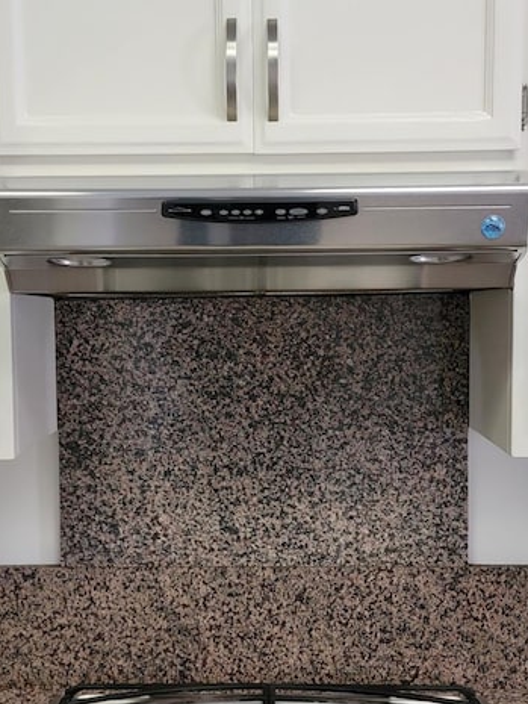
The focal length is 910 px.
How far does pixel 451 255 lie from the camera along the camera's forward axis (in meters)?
1.22

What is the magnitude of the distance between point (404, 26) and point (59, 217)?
0.53 m

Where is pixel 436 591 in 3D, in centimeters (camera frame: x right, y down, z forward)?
(29, 40, 154)

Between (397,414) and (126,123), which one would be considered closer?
(126,123)

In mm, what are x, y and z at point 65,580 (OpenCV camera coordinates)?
(-337, 388, 1558)

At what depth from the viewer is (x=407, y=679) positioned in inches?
61.0

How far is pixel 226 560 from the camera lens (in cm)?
159

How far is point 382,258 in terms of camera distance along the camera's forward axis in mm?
1259

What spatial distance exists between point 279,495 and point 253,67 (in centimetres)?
72

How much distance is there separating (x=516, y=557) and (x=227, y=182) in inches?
33.3

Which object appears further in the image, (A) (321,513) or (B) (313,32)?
(A) (321,513)

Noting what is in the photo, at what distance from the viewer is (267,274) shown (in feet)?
4.22

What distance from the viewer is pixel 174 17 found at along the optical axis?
4.09ft

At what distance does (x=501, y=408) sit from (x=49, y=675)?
88 cm

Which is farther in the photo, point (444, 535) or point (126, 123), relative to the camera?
point (444, 535)

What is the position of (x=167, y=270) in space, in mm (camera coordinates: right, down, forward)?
(-136, -115, 1281)

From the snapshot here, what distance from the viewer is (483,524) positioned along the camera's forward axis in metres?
1.60

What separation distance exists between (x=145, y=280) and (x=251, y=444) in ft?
1.36

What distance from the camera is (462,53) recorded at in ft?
4.10

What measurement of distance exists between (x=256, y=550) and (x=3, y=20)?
0.93 metres

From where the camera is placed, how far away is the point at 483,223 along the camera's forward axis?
1188 mm
